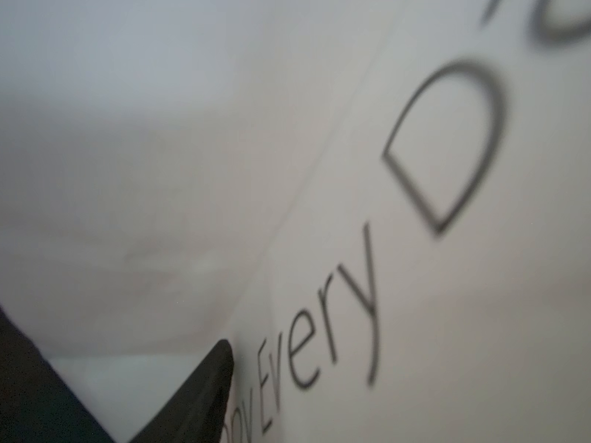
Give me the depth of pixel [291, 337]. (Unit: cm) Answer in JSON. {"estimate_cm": 8.0}
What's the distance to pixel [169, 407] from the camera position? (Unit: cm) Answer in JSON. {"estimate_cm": 6.8}
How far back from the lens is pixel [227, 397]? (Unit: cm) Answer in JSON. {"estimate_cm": 8.2}
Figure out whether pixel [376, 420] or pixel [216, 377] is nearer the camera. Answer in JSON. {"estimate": "pixel [376, 420]"}
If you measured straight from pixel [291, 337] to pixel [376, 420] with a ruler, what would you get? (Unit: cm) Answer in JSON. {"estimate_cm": 3.4}
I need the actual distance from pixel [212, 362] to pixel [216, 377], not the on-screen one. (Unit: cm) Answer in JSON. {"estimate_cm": 0.6}
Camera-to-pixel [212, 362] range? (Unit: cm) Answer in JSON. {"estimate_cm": 8.1}
